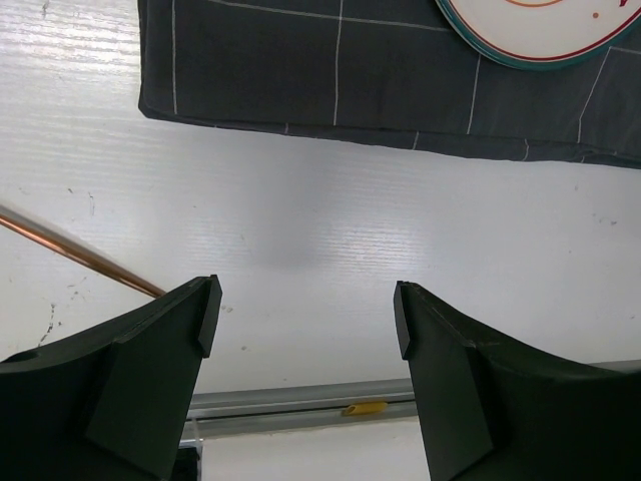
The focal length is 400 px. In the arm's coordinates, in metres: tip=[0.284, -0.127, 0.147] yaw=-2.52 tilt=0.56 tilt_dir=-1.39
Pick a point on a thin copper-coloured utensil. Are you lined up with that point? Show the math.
Thin copper-coloured utensil: at (14, 220)
Going straight down, the gripper lands at: (262, 196)
Offset right in the image ≈ -0.153 m
Offset up in the image ≈ -0.005 m
Image right, in the arm's axes = (cos(yaw), sin(yaw)) = (cos(-2.52), sin(-2.52)) = (-0.813, -0.582)
Image up, in the arm's axes = (-sin(yaw), cos(yaw)) = (0.582, -0.813)
Move = offset right × image right + offset up × image up = -0.153 × (-0.813, -0.582) + (-0.005) × (0.582, -0.813) = (0.121, 0.093) m
Goal = tip + move = (0.284, -0.127) + (0.121, 0.093) = (0.405, -0.034) m
Length of the move = √(0.121² + 0.093²) = 0.153 m
Lined up (within 0.02 m)? 0.153 ≥ 0.02, so no
